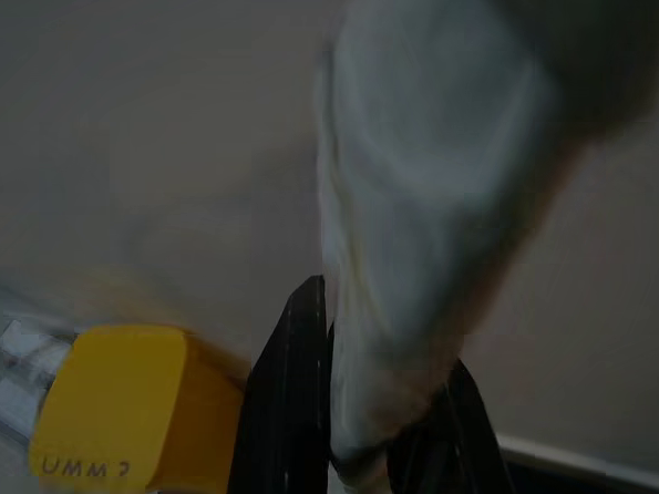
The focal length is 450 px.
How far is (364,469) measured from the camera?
7.5 centimetres

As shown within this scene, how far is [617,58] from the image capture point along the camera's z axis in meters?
0.088

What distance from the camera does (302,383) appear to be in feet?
0.223

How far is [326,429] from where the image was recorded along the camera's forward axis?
6.7cm

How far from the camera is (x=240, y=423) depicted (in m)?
0.067

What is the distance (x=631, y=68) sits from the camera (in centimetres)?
9.1

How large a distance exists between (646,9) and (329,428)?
0.095 m

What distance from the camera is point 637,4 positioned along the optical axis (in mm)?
84

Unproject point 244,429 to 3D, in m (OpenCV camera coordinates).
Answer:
(-0.012, 0.026, 0.066)

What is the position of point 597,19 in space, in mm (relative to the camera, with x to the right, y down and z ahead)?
(50, -42, 83)

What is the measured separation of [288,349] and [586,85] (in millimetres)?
77

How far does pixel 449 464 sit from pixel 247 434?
29mm

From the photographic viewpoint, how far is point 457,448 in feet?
0.215

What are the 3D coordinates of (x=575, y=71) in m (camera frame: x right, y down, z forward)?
(0.048, -0.034, 0.087)

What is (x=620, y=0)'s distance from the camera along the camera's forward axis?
0.083 m

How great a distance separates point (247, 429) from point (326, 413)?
12 mm
